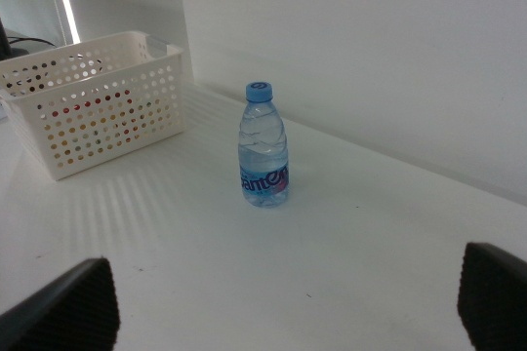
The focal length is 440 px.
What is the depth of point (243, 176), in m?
0.576
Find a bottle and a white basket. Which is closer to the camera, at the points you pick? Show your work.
Bottle: at (263, 147), depth ≈ 54.4 cm
White basket: at (89, 94), depth ≈ 64.6 cm
Comparison: 54.4 < 64.6
Answer: bottle
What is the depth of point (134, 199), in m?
0.618
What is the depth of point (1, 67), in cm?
70.8
